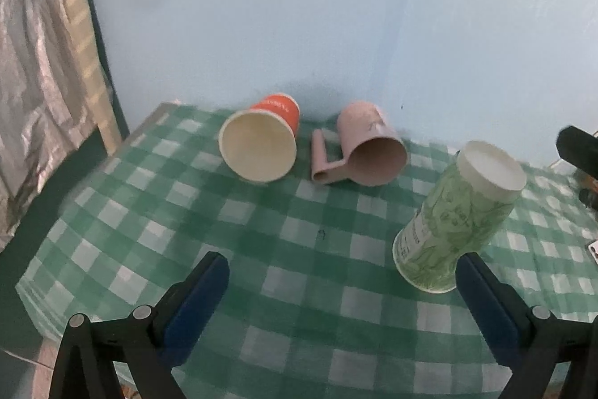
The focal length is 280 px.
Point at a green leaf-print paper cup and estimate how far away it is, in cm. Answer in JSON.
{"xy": [455, 221], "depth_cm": 19.1}
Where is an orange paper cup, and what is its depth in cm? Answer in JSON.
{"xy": [262, 144], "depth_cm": 29.5}
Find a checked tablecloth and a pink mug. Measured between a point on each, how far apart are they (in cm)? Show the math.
Checked tablecloth: at (297, 274), depth ≈ 23.1 cm
Pink mug: at (365, 156), depth ≈ 33.5 cm
Offset in the image plane ≈ 13.1 cm
Depth offset = 33.5 − 23.1 = 10.4 cm
Distance = √(offset in the image plane² + depth offset²) = √(13.1² + 10.4²) = 16.7 cm
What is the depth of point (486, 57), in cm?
34.4
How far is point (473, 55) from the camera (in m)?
0.345
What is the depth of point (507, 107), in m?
0.394
